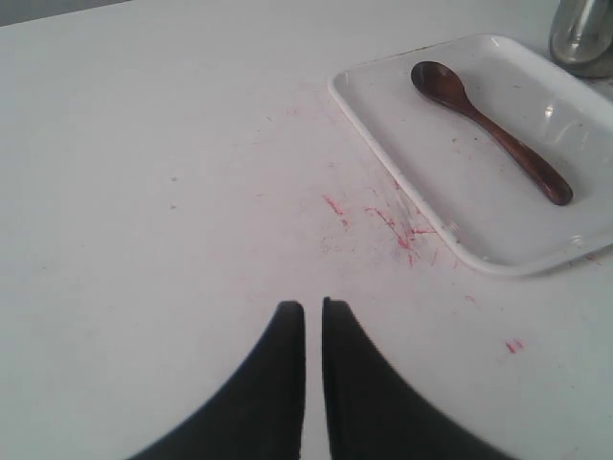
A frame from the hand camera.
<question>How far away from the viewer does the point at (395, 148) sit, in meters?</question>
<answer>0.459 meters</answer>
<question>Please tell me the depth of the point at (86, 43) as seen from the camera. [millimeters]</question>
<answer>620 millimeters</answer>
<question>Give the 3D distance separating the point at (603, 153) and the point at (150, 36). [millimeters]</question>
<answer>545 millimeters</answer>
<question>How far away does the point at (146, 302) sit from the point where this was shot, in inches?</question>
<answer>13.8 inches</answer>
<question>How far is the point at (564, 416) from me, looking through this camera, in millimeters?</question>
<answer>290 millimeters</answer>
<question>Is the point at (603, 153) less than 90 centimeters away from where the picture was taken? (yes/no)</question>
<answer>yes</answer>
